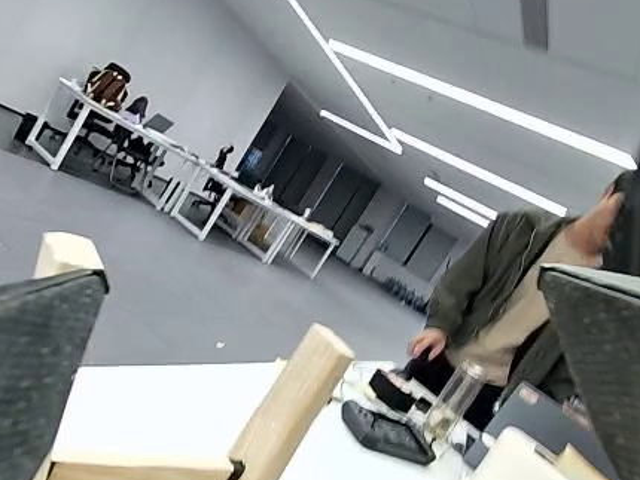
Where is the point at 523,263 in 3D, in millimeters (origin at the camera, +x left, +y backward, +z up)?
(-554, -1187, -64)

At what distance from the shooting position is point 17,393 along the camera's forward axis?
0.068 metres

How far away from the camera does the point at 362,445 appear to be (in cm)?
72.8

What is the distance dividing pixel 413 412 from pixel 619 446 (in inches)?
37.07

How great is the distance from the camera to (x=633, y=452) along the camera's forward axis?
2.55 inches

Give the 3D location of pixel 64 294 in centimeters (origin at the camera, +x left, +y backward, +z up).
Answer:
(4.6, -8.4, -1.0)

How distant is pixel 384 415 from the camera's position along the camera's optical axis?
0.825m

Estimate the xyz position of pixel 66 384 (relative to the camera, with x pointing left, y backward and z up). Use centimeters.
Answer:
(4.7, -8.6, -2.7)

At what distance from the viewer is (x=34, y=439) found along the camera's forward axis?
0.074m

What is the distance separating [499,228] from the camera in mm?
1261

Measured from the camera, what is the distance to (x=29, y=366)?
2.81 inches

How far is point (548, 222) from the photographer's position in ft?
3.943

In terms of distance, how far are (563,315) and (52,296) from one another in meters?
0.093

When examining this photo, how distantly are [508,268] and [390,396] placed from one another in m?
0.525

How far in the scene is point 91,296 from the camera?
9.5 centimetres
